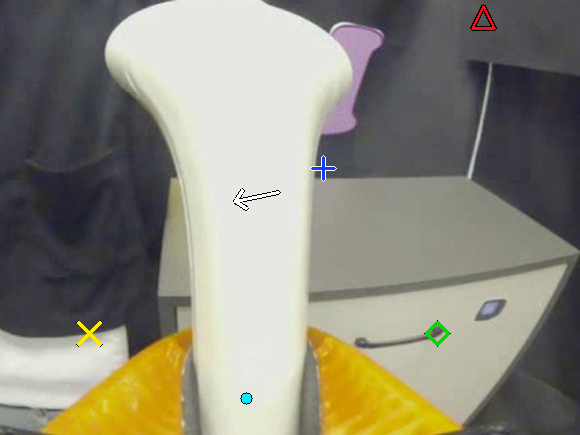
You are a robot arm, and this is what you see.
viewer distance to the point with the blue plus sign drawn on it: 106.6 centimetres.
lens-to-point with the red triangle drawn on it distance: 86.0 centimetres.
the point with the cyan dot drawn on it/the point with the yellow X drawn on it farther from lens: The point with the yellow X drawn on it.
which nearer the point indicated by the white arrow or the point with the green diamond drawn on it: The point indicated by the white arrow.
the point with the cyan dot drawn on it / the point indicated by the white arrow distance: 6.2 centimetres.
